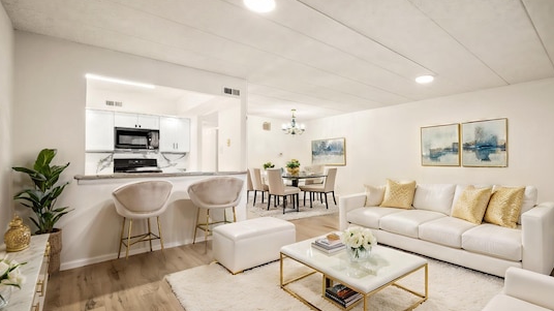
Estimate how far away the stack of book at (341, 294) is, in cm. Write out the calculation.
Edges: (328, 287), (354, 303)
Physical span ≈ 25.9 cm
Span in the image = √((354 − 328)² + (303 − 287)²) = 31 px
Focal length ≈ 270 px
Depth = focal length × physical span ÷ span in the image = 270 × 25.9 ÷ 31 = 225.6 cm
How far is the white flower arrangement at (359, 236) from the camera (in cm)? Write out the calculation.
Edges: (341, 238), (375, 238)
Physical span ≈ 28.0 cm
Span in the image = 375 − 341 = 34 px
Depth = focal length × physical span ÷ span in the image = 270 × 28.0 ÷ 34 = 222.4 cm
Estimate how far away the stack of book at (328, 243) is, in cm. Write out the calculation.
Edges: (311, 245), (345, 245)
Physical span ≈ 32.3 cm
Span in the image = 345 − 311 = 34 px
Depth = focal length × physical span ÷ span in the image = 270 × 32.3 ÷ 34 = 256.5 cm
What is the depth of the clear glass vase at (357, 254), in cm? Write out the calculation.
Edges: (347, 251), (371, 252)
Physical span ≈ 19.8 cm
Span in the image = √((371 − 347)² + (252 − 251)²) = 24 px
Depth = focal length × physical span ÷ span in the image = 270 × 19.8 ÷ 24 = 222.8 cm
